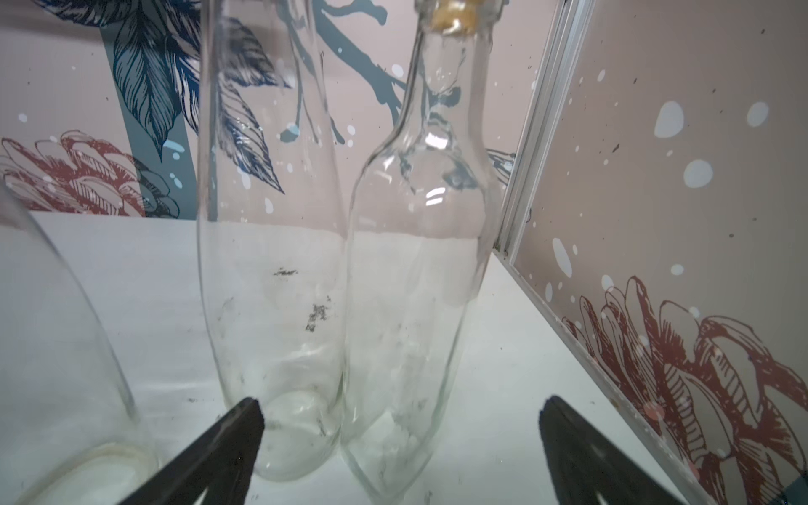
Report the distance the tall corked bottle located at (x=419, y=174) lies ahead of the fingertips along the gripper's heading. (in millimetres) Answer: The tall corked bottle located at (x=419, y=174): 42 millimetres.
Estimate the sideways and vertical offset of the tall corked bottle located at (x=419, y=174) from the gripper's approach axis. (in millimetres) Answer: Move 6 millimetres right and 64 millimetres up.
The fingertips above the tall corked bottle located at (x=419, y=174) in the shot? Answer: No.
